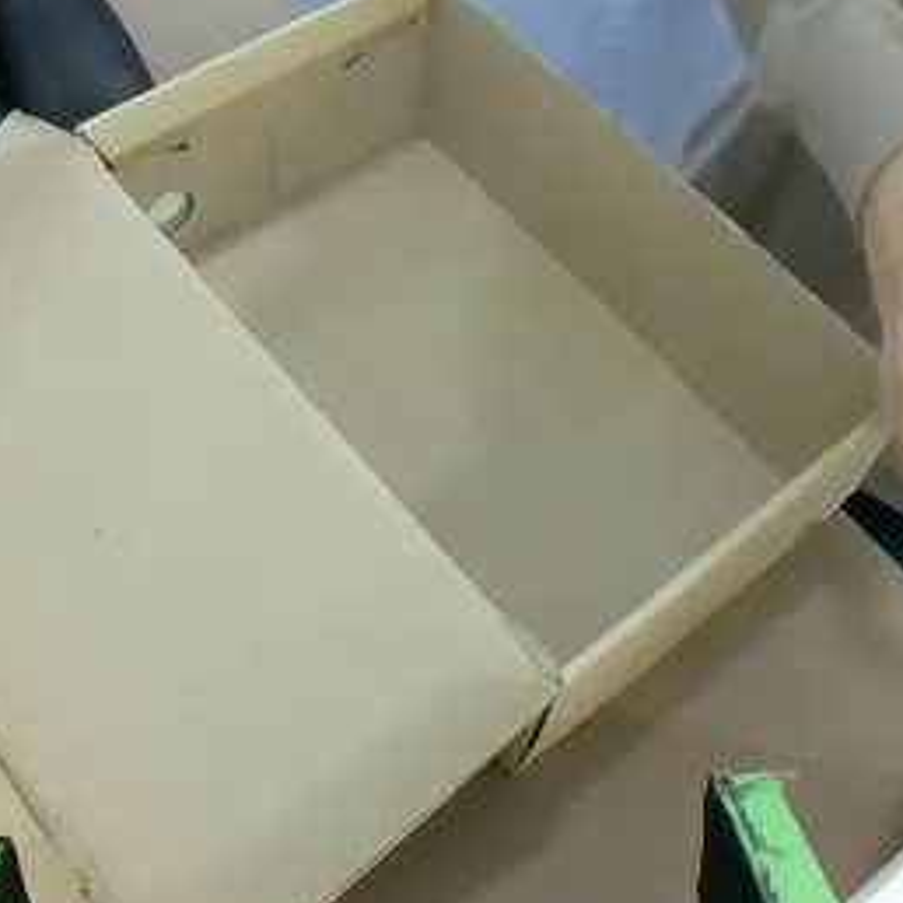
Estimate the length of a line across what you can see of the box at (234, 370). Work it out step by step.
Actual size ≈ 34.2 cm
Endpoints: (51, 130), (531, 759)
Size in the image = √((531 - 51)² + (759 - 130)²) = 791 px
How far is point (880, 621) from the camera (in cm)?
57.3
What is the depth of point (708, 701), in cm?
54.8
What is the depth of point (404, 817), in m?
0.41
